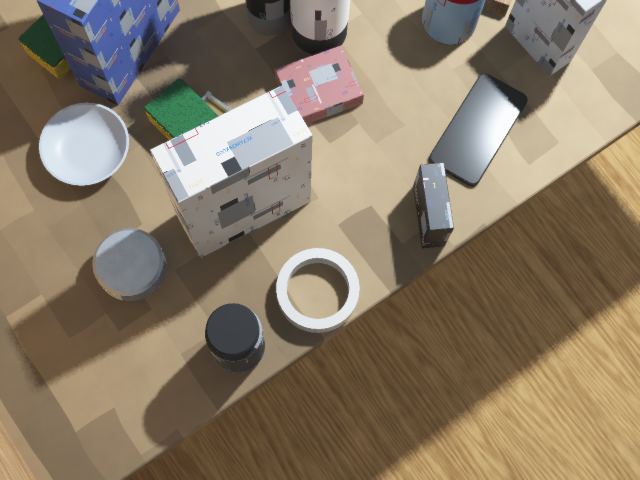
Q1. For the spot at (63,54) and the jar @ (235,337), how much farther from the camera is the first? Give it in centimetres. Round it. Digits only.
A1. 17

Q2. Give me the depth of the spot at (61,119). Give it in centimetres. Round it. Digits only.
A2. 118

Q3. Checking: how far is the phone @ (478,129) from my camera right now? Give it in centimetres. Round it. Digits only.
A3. 120

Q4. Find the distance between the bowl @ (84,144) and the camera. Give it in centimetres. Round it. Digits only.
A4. 119

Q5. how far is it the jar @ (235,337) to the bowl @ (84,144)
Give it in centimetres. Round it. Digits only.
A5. 36

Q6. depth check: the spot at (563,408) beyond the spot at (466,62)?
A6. Yes.

